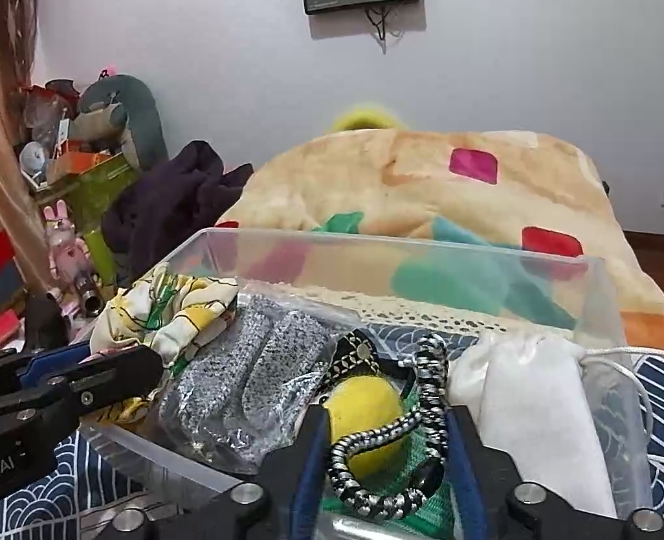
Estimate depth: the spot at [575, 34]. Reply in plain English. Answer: The depth of the spot at [575, 34] is 103 cm.
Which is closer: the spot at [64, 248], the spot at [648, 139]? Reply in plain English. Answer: Between the spot at [64, 248] and the spot at [648, 139], the one closer to the camera is the spot at [64, 248].
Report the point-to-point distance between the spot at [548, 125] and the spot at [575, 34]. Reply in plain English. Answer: The vector from the spot at [548, 125] to the spot at [575, 34] has a length of 38 cm.
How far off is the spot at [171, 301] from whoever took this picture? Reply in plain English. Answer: The picture puts the spot at [171, 301] at a depth of 17 cm.
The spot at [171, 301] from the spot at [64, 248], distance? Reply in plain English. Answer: The spot at [171, 301] and the spot at [64, 248] are 102 cm apart.
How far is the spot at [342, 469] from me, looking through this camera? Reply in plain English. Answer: The spot at [342, 469] has a depth from the camera of 10 cm.
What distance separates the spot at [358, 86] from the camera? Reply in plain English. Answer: The estimated depth of the spot at [358, 86] from the camera is 136 cm.
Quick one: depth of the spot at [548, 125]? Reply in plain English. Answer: Relative to the camera, the spot at [548, 125] sits at a depth of 125 cm.
